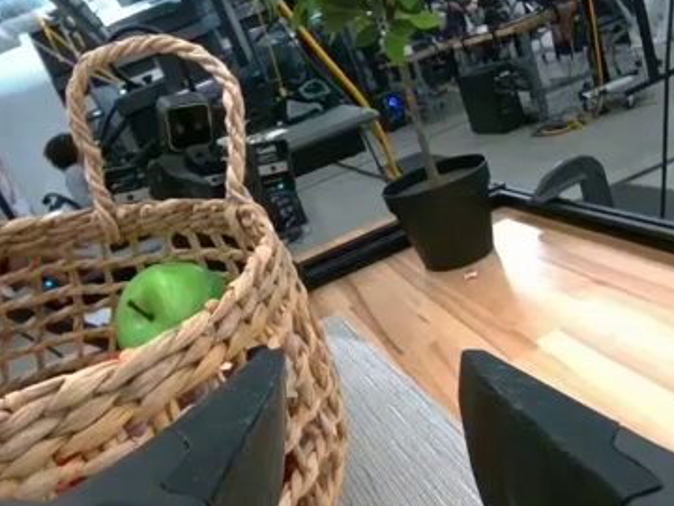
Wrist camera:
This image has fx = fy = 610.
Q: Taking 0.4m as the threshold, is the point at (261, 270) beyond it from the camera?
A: No.
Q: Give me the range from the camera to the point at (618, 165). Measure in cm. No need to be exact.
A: I'd estimate 361cm.
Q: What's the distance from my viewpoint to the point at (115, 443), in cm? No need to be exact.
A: Its depth is about 20cm.
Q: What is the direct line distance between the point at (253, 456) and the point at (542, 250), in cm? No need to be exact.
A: 60cm or so.
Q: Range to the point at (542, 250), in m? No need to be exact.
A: Approximately 0.63m.
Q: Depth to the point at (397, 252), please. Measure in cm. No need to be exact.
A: Its depth is about 79cm.
